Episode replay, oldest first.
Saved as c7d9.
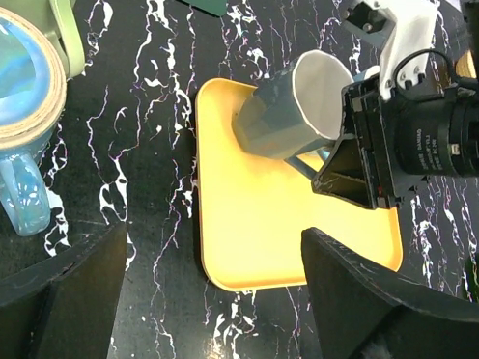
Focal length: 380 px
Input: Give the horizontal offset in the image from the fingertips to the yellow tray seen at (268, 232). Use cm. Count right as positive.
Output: +5.2
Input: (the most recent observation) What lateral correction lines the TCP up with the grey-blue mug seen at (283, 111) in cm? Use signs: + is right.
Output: +5.3
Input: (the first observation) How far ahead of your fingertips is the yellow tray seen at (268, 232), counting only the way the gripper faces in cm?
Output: 14.5
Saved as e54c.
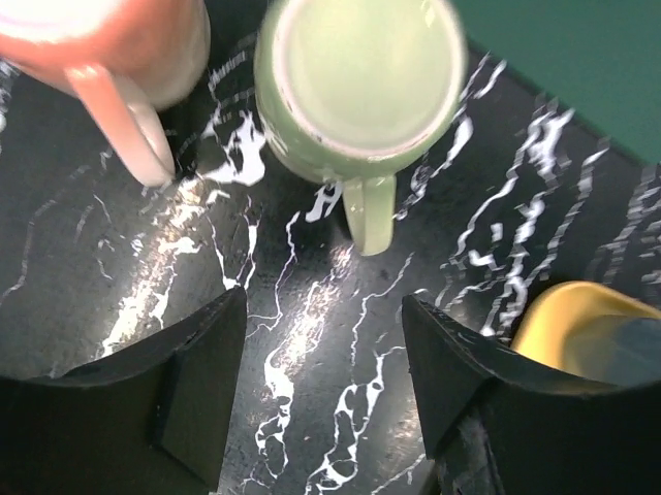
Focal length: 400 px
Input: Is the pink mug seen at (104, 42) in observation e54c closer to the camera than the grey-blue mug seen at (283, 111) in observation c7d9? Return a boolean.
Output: true
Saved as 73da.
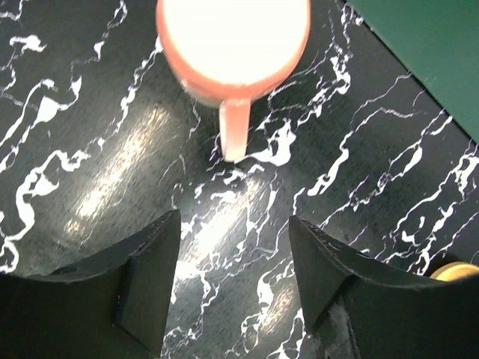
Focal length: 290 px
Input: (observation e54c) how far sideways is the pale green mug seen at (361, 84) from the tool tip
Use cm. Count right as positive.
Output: +1.2
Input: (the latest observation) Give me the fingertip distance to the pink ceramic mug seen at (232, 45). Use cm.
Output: 8.9
